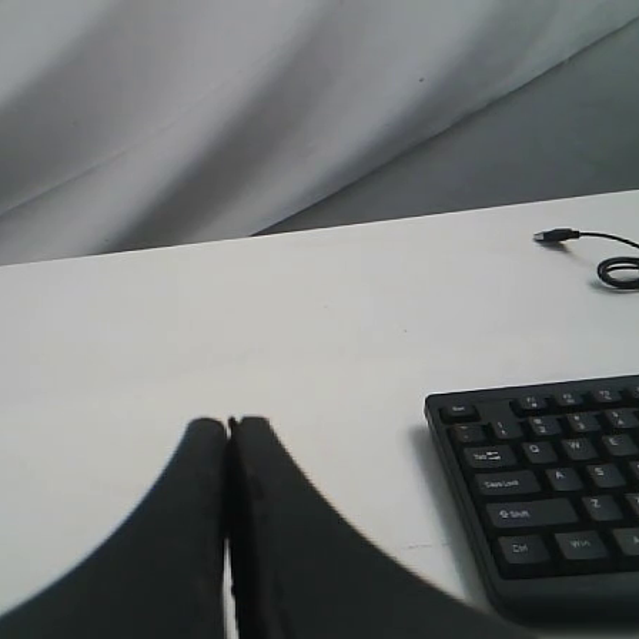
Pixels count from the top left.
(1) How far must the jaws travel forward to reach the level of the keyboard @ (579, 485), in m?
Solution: The keyboard @ (579, 485): 0.169 m.
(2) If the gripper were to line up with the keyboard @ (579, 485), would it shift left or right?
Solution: It's right for the keyboard @ (579, 485).
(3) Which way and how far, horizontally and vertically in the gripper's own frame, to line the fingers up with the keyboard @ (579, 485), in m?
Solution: It's 0.159 m right and 0.113 m down.
